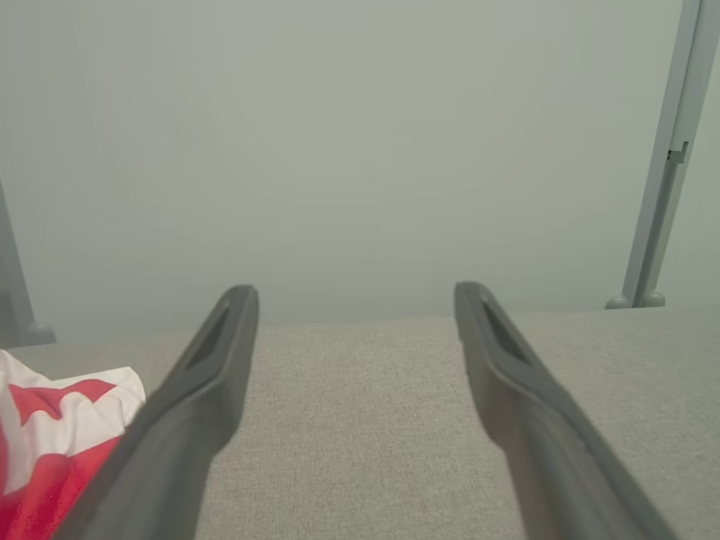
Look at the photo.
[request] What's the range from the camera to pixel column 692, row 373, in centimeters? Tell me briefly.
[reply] From the viewpoint of this photo, pixel column 692, row 373 is 39 centimeters away.
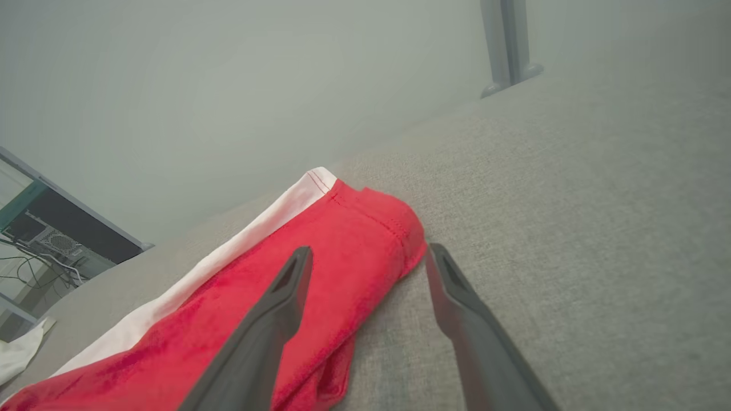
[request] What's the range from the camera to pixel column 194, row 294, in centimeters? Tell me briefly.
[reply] From the viewpoint of this photo, pixel column 194, row 294 is 22 centimeters away.
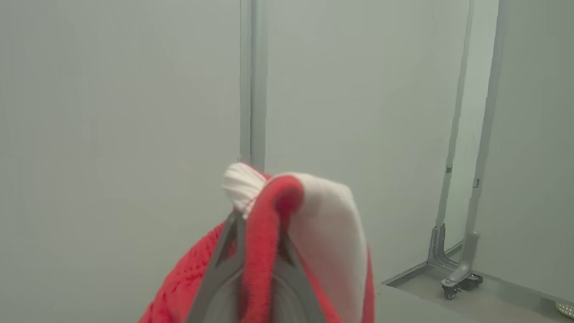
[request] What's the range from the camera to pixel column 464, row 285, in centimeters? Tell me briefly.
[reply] From the viewpoint of this photo, pixel column 464, row 285 is 115 centimeters away.
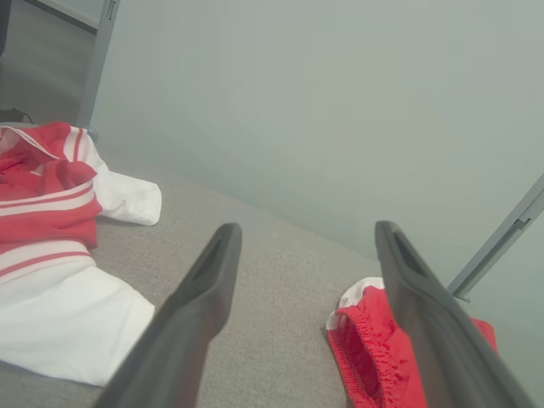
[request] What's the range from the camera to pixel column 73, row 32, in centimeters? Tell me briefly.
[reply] From the viewpoint of this photo, pixel column 73, row 32 is 228 centimeters away.
